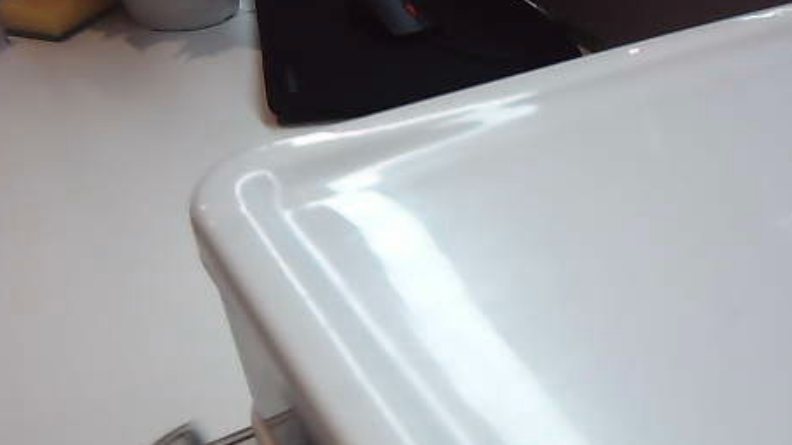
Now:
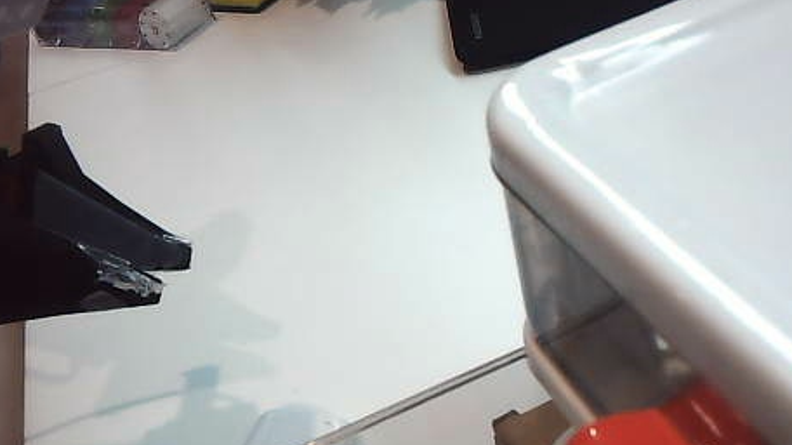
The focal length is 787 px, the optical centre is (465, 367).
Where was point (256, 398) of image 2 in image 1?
out of view
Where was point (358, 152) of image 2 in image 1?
[158, 196]
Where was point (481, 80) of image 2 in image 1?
[295, 134]
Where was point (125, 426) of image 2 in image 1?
out of view
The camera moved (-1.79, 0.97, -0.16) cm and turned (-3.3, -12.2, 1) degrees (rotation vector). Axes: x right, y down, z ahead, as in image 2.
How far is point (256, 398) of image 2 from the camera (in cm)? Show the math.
Same point in image 1: out of view, so can't triangulate
Depth by eye ≈ 45.2 cm
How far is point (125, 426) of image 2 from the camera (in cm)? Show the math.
Same point in image 1: out of view, so can't triangulate
Depth by eye ≈ 45.5 cm
